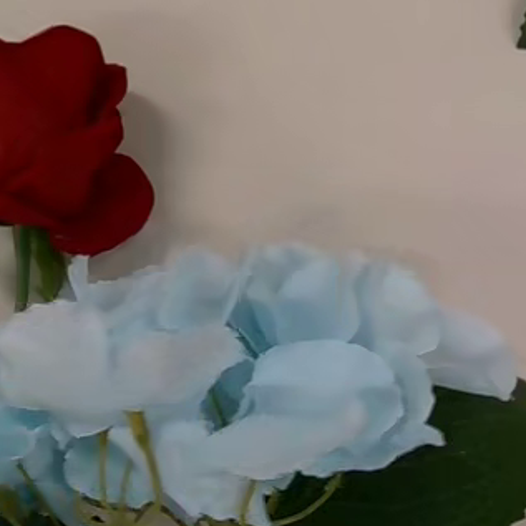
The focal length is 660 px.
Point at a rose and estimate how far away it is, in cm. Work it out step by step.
Location: (47, 130)
Opposite edges: (8, 41), (12, 224)
Span in pixels = √((12 − 8)² + (224 − 41)²) = 183 px
Physical span ≈ 5.7 cm
Depth = focal length × physical span ÷ span in pixels = 660 × 5.7 ÷ 183 = 20.6 cm
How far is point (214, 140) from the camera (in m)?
0.237
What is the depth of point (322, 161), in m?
0.224
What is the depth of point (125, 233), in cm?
22.6
